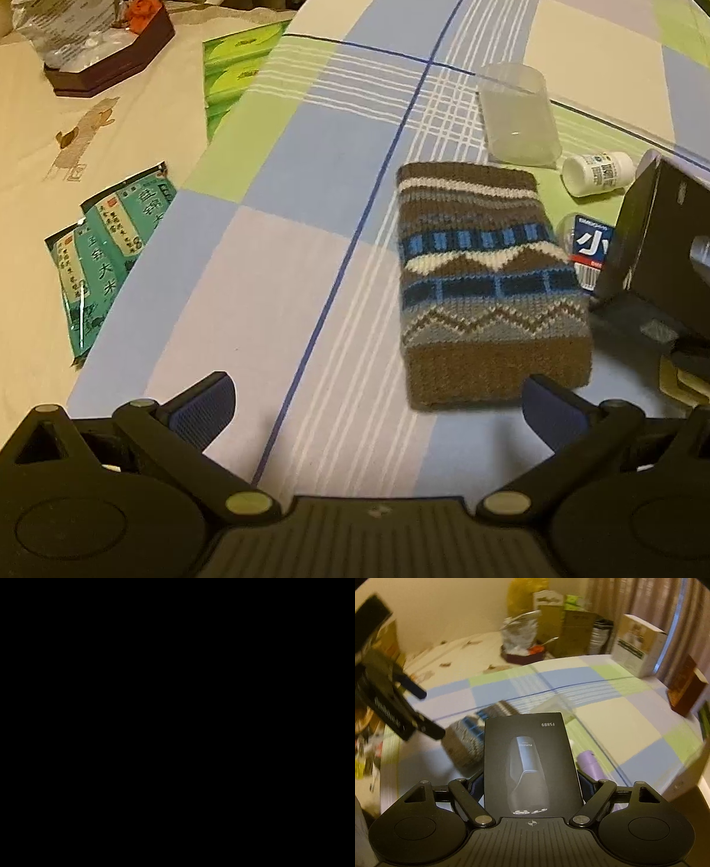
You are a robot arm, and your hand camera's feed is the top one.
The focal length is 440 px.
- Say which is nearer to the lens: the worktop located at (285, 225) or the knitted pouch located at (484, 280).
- Closer: the knitted pouch
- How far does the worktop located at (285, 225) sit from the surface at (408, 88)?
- Roughly 14.4 centimeters.
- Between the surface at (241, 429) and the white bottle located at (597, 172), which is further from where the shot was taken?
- The white bottle located at (597, 172) is further away.
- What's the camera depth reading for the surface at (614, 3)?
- Close to 36.4 centimeters.
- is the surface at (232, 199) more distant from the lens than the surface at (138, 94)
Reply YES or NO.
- NO
